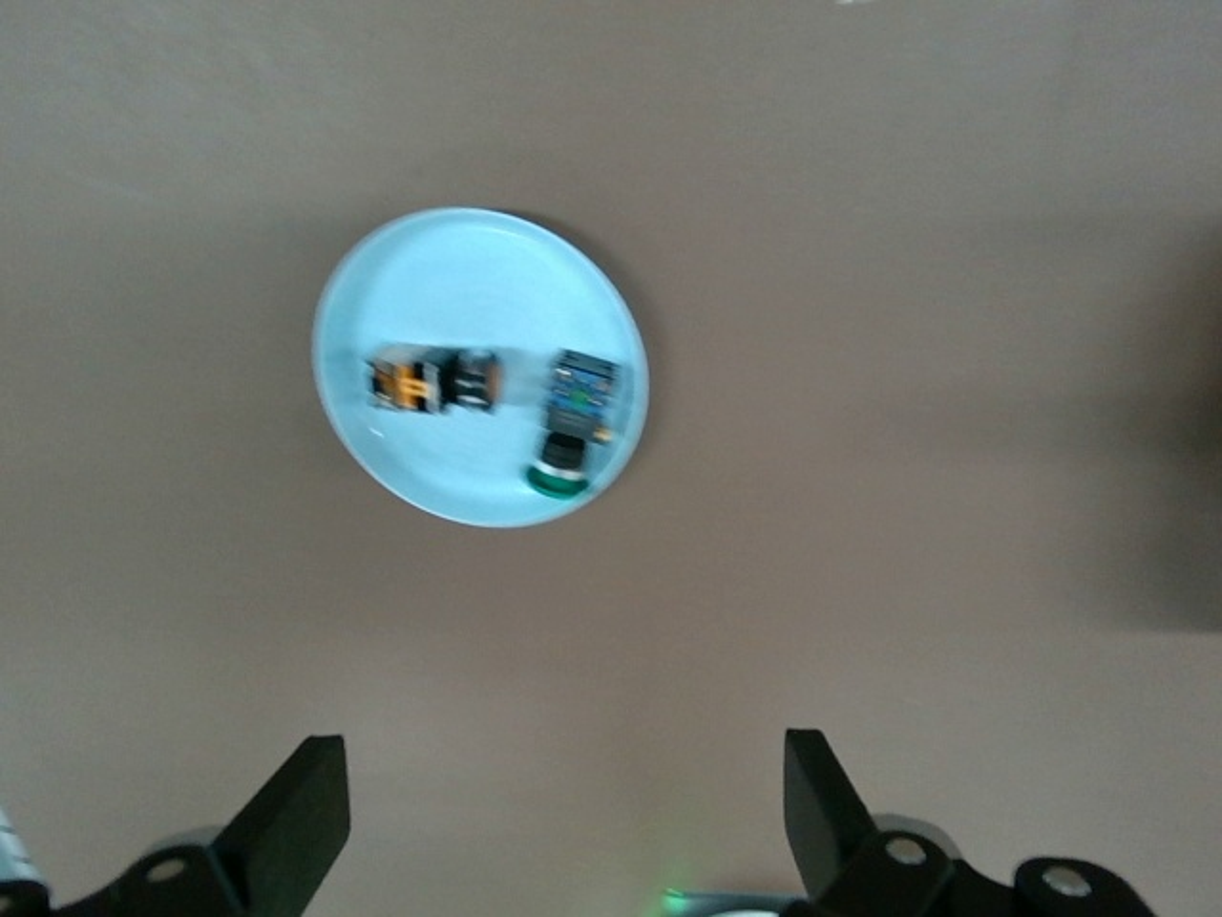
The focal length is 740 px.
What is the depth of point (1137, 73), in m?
0.34
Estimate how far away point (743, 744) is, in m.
0.53
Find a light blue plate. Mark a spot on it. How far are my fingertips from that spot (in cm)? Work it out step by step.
Where the fingertips would meet: pixel (570, 747), depth ≈ 16.4 cm
Light blue plate: pixel (447, 277), depth ≈ 40.2 cm
Ahead = object depth − fingertip depth = 40.2 − 16.4 = 23.8 cm
Right of the fingertips ≈ -8.2 cm
Down from the fingertips ≈ -16.5 cm
Straight-line distance = √(ahead² + right² + down²) = √(23.8² + (-8.2)² + (-16.5)²) = 30.1 cm
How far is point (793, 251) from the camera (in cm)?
38.3
